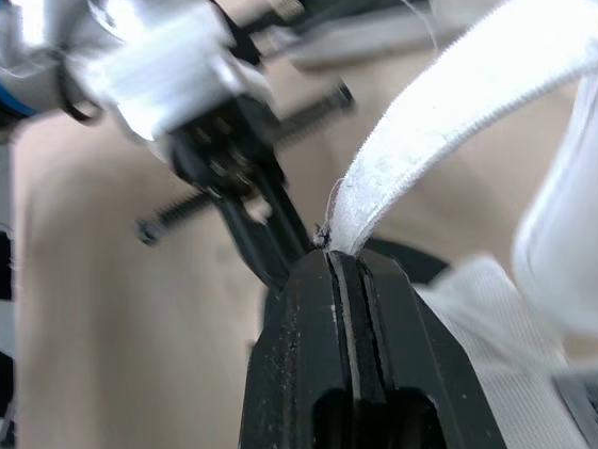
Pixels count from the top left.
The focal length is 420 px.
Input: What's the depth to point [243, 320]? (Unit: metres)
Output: I'd estimate 0.228 metres.
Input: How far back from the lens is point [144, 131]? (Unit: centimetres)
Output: I'd estimate 14.6 centimetres.
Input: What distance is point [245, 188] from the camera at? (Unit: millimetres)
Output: Maybe 176 millimetres.
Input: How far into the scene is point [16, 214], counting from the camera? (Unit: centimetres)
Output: The camera is 33.3 centimetres from point [16, 214].
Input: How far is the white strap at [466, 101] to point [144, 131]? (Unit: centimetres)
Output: That's roughly 11.3 centimetres.
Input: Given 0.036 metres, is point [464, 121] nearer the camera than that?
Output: no
